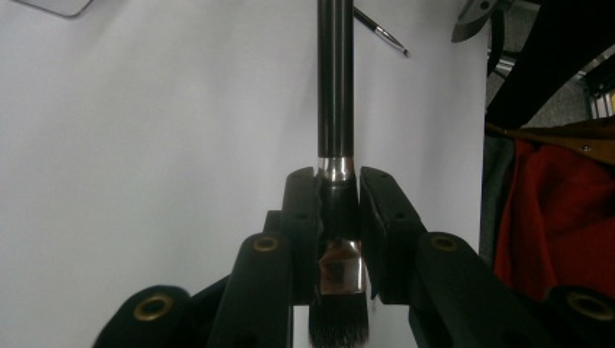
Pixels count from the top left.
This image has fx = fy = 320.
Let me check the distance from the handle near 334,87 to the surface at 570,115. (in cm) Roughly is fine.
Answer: Approximately 138 centimeters
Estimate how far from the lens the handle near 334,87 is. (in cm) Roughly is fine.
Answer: Approximately 8 centimeters
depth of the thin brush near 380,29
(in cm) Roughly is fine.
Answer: Approximately 26 centimeters
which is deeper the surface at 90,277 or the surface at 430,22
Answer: The surface at 430,22
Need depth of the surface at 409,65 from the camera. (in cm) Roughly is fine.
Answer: Approximately 25 centimeters
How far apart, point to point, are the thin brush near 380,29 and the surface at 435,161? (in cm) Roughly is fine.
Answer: Approximately 12 centimeters
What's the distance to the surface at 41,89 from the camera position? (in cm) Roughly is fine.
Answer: Approximately 21 centimeters
